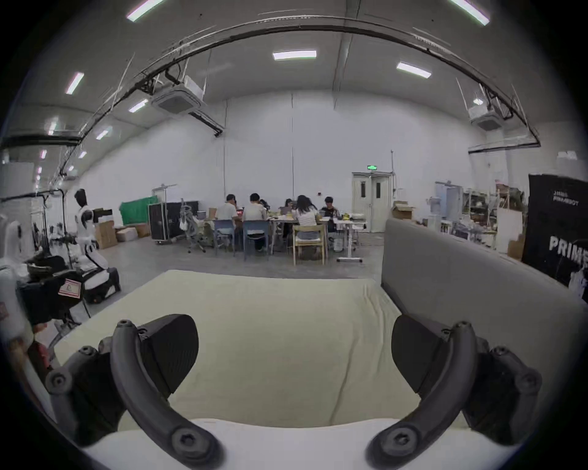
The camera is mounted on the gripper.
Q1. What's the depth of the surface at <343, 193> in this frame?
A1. about 5.72 m

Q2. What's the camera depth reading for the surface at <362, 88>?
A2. about 4.62 m

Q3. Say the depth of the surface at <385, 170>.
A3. about 5.43 m

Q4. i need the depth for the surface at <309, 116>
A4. about 5.23 m

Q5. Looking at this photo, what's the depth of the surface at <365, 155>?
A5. about 5.38 m

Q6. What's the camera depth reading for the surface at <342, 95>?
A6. about 4.94 m

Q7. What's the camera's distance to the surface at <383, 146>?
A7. about 5.24 m

